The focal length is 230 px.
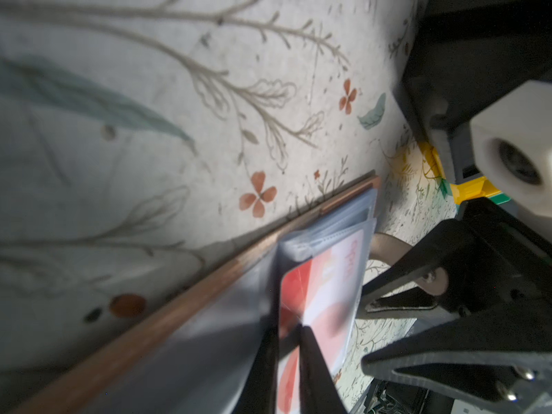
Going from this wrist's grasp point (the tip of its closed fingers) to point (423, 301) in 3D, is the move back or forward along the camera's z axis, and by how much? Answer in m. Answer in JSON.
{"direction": "forward", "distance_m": 0.046}

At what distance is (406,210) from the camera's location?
8.48 inches

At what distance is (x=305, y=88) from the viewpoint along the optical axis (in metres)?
0.074

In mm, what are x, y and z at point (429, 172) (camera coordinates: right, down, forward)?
(162, -34, 237)

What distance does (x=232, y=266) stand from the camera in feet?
0.234

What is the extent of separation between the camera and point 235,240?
0.236 ft

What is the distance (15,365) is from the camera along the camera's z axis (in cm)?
4.4

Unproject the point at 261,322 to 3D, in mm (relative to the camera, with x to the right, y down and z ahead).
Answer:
(-5, 41, 88)

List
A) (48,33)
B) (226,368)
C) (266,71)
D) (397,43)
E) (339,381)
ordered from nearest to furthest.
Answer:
1. (48,33)
2. (266,71)
3. (226,368)
4. (397,43)
5. (339,381)

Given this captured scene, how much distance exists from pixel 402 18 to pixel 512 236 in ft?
0.369

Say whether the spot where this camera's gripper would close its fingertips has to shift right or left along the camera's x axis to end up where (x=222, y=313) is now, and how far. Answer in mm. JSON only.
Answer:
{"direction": "left", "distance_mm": 21}

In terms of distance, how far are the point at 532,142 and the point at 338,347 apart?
4.77 inches

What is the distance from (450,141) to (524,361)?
8.8cm

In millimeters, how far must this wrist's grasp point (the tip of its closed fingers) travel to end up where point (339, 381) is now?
176

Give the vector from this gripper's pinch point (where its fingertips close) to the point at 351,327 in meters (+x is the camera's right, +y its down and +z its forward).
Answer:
(0.041, 0.016, 0.041)

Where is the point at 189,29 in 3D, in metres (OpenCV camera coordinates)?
(-0.017, -0.033, 0.047)

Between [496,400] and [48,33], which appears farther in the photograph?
[496,400]

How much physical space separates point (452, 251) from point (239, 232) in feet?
0.376

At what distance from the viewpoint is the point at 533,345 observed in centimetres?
7.7

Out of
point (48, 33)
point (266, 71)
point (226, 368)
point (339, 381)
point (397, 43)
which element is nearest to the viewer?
point (48, 33)

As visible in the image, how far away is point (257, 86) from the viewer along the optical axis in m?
0.061

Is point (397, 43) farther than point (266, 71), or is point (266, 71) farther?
point (397, 43)

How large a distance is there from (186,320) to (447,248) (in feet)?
0.423

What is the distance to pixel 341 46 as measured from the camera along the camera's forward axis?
0.262 ft

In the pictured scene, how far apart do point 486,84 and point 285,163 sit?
0.094 meters

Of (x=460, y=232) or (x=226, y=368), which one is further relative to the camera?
(x=460, y=232)

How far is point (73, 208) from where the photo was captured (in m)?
0.043
